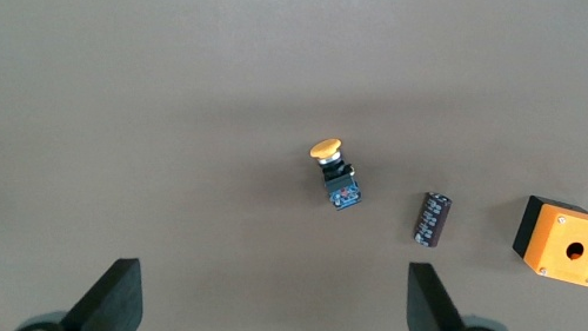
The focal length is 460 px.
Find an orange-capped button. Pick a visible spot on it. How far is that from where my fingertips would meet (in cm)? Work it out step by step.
Where the fingertips would meet: pixel (278, 273), depth ≈ 16.4 cm
Orange-capped button: pixel (335, 174), depth ≈ 54.3 cm
Ahead = object depth - fingertip depth = 54.3 - 16.4 = 37.9 cm
Right of the fingertips ≈ 4.3 cm
Down from the fingertips ≈ 2.0 cm
Straight-line distance = sqrt(ahead^2 + right^2 + down^2) = sqrt(37.9^2 + 4.3^2 + 2.0^2) = 38.2 cm
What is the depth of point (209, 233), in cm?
57.9
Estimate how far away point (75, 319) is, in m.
0.115
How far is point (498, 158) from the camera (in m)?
0.566
